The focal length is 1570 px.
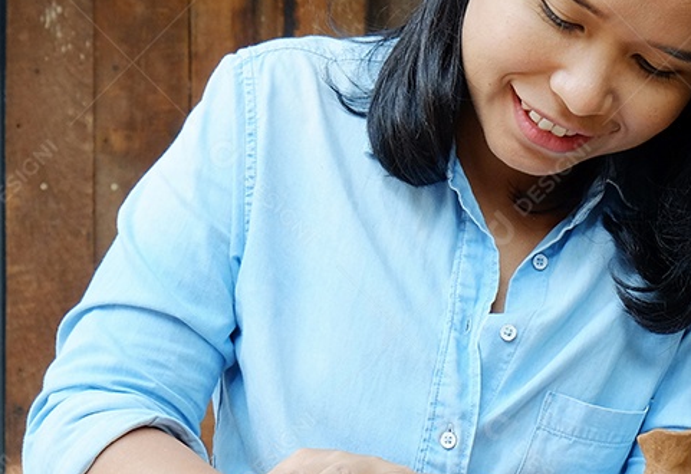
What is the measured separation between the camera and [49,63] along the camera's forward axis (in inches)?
114

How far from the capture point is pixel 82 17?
2915 millimetres

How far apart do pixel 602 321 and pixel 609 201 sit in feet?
0.44

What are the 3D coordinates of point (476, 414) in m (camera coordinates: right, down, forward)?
(0.13, 0.18, 1.57)

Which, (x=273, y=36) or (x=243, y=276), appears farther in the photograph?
(x=273, y=36)

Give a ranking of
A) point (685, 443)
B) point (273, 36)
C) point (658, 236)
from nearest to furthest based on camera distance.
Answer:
point (685, 443) < point (658, 236) < point (273, 36)

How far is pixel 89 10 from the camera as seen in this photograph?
115 inches

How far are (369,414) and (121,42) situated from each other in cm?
151

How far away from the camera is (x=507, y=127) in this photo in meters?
1.46

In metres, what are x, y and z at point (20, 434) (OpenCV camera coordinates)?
(-0.60, 0.37, 2.91)

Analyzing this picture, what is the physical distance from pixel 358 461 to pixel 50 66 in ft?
6.07

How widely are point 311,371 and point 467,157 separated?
284mm

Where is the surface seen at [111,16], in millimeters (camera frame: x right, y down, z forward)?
(-427, -402, 2922)

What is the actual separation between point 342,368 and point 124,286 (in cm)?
23

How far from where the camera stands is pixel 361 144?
1.63 meters

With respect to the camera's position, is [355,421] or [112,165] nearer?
[355,421]

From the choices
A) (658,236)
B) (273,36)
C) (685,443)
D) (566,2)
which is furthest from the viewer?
(273,36)

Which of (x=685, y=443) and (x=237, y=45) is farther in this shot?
(x=237, y=45)

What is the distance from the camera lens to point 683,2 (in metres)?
1.36

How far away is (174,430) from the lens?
4.85 feet

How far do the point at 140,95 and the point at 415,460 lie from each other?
4.89 feet

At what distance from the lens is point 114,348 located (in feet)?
4.91

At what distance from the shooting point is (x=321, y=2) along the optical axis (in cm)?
293
